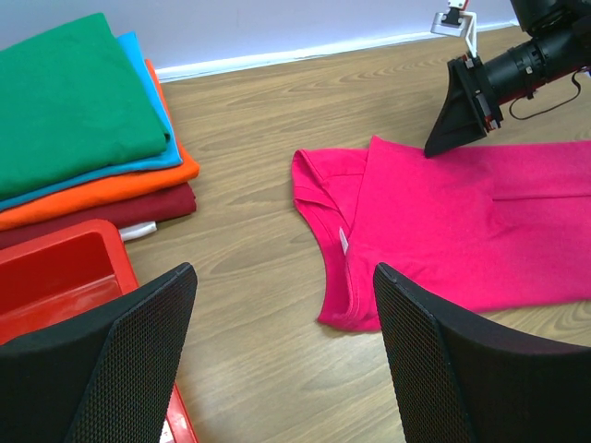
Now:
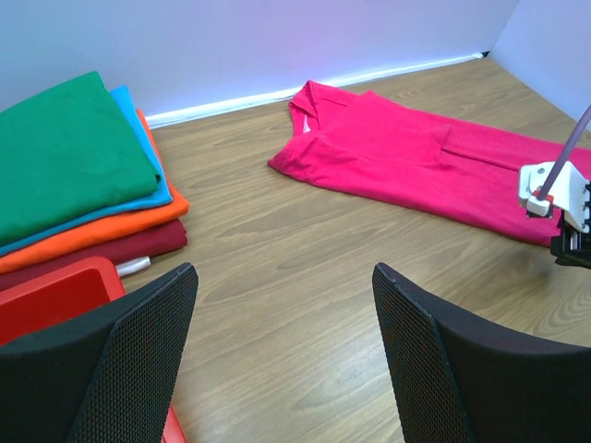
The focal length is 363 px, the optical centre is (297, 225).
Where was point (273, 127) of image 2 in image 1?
[292, 89]
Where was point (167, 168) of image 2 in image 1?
[177, 127]
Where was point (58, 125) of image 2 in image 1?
[59, 71]
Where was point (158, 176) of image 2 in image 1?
[167, 135]
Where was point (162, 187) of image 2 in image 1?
[171, 148]
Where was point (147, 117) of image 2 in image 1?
[157, 70]
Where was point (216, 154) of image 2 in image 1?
[230, 115]
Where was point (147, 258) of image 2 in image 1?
[153, 224]
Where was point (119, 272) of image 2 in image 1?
[123, 237]
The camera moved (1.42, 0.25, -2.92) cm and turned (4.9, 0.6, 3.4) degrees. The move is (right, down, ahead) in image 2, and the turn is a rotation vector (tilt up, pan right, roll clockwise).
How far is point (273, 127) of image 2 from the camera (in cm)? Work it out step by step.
Match in image 1: (292, 89)
Lens distortion: small
Without the rotation = (292, 89) rotated by (-4.9, -0.6, -3.4) degrees = (281, 124)
Parallax in x = 281 - 273 = 8 px, too small to triangulate
Depth ~ 60.0 cm
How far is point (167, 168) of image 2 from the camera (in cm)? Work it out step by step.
Match in image 1: (177, 127)
Lens distortion: small
Without the rotation = (177, 127) rotated by (-4.9, -0.6, -3.4) degrees = (170, 167)
Parallax in x = 170 - 167 = 3 px, too small to triangulate
Depth ~ 52.1 cm
